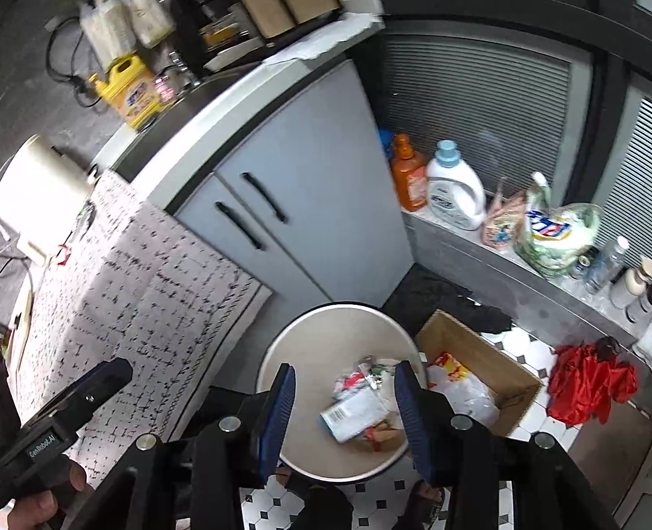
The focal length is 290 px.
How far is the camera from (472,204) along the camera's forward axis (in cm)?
65.0

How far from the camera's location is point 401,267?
0.99 meters

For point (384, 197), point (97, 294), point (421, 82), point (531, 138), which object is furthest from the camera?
point (384, 197)

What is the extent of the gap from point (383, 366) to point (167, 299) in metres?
0.39

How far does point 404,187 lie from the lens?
0.74 meters

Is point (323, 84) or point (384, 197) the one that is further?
point (384, 197)

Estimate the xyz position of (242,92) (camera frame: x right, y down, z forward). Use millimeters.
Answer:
(-128, -262, 371)

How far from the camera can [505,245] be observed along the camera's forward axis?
0.65 metres

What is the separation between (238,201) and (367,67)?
48.6 centimetres

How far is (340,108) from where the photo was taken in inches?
19.44

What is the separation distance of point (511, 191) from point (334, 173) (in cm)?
42.9

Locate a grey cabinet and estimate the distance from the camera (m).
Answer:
[304,196], 0.538 m

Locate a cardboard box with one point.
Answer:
(480, 372)

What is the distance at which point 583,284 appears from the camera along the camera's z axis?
1.704 ft

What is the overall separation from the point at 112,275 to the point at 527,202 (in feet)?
2.55

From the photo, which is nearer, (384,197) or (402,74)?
(402,74)

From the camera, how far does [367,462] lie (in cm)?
34.3

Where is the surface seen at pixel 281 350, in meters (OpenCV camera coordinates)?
(-0.067, 0.125, 0.415)

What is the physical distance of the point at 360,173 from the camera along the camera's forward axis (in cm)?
62.0
